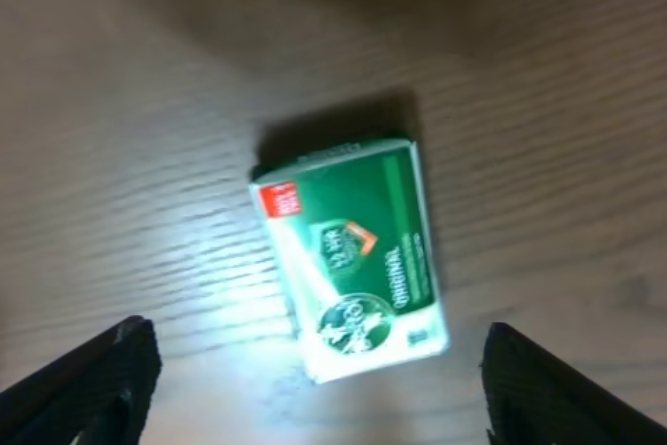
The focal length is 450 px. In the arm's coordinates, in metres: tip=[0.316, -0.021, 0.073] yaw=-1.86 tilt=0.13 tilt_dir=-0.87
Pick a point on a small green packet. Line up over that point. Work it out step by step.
Small green packet: pixel (352, 264)
Spot straight below the gripper: (302, 238)
Error right in the image ≈ 0.016 m
Error up in the image ≈ -0.010 m
Image right, in the arm's axes = (cos(yaw), sin(yaw)) = (cos(-1.86), sin(-1.86)) = (-0.285, -0.958)
Image up, in the arm's axes = (-sin(yaw), cos(yaw)) = (0.958, -0.285)
Move = error right · image right + error up · image up = 0.016 · (-0.285, -0.958) + (-0.010) · (0.958, -0.285) = (-0.014, -0.012) m
Target = tip + move = (0.316, -0.021) + (-0.014, -0.012) = (0.302, -0.033) m
Length of the move = √((-0.014)² + (-0.012)²) = 0.018 m
Lined up to begin with (within 0.02 m)? 0.018 < 0.02, so yes
